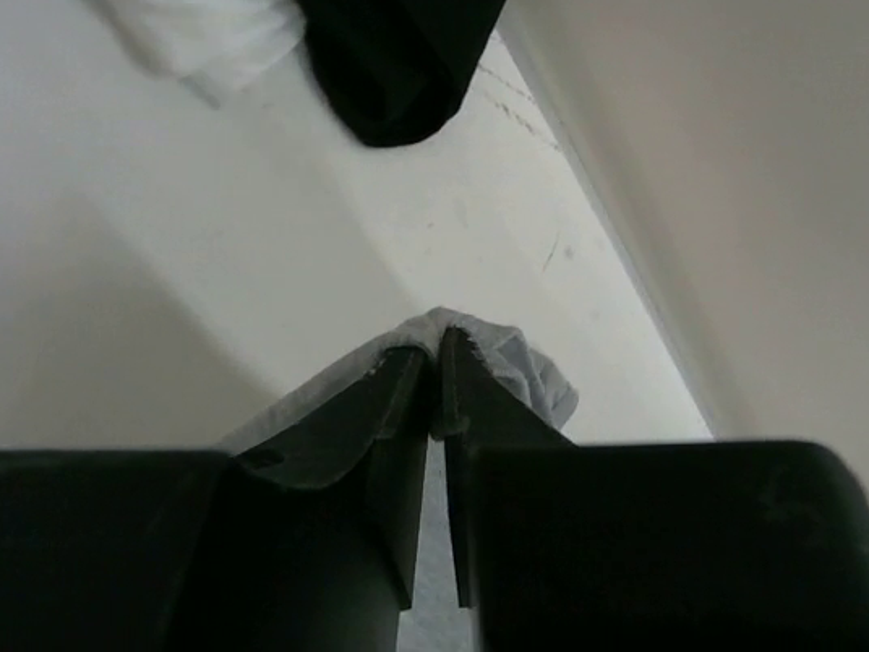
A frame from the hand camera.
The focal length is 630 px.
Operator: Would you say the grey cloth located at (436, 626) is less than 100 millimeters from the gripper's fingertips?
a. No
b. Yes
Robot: a
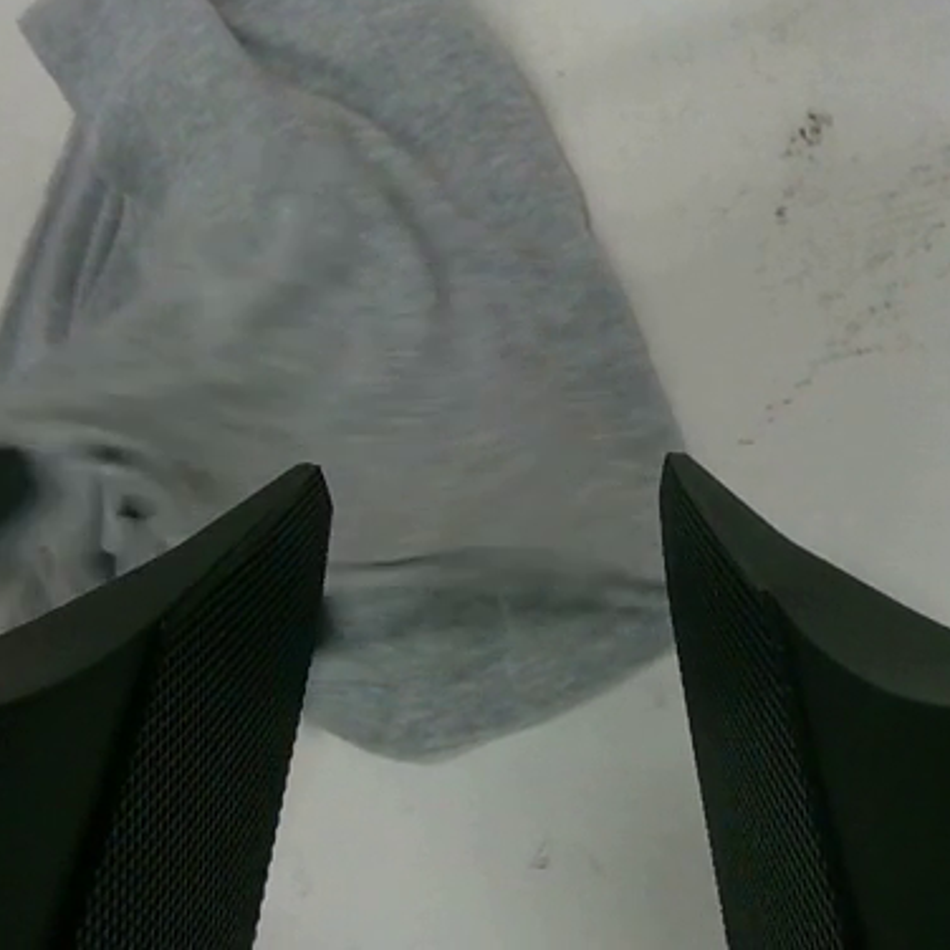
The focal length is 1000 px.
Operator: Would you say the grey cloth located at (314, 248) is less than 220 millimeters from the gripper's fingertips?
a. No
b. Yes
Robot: b
